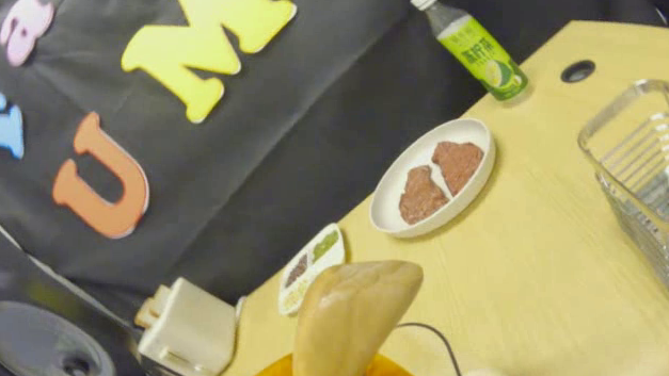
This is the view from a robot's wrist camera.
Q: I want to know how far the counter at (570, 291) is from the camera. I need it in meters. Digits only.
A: 0.204
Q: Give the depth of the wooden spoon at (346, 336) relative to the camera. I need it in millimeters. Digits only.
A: 89
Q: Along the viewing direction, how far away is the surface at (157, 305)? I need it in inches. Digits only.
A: 21.6
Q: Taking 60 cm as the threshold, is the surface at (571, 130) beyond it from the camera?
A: no
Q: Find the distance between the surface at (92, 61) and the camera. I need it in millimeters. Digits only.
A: 640
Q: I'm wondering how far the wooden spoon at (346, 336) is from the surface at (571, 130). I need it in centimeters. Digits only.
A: 37.7
